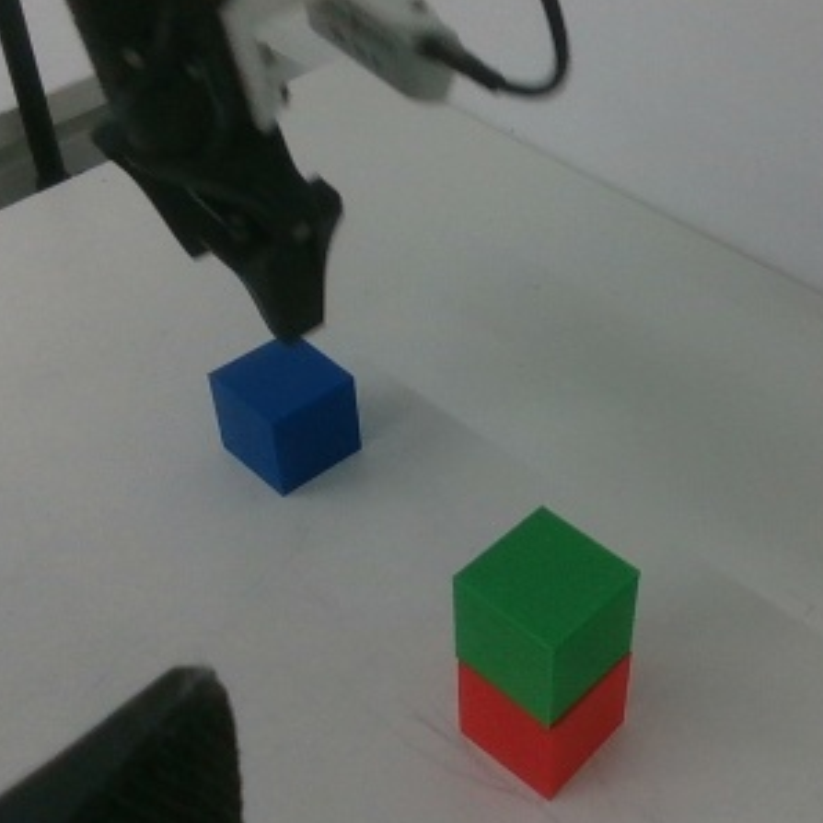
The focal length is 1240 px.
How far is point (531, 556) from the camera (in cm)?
46.8
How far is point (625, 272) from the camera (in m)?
0.775
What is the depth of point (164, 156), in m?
0.463
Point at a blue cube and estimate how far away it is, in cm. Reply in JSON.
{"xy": [283, 415], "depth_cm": 58.5}
